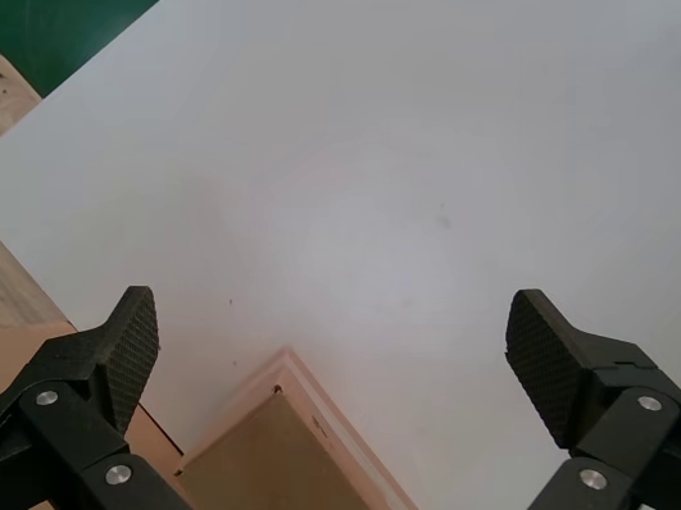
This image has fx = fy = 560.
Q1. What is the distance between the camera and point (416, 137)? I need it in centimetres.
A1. 40.0 cm

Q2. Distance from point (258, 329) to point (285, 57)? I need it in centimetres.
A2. 19.0 cm

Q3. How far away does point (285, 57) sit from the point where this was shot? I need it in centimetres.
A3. 38.7 cm

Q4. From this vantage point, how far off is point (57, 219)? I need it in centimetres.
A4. 36.4 cm

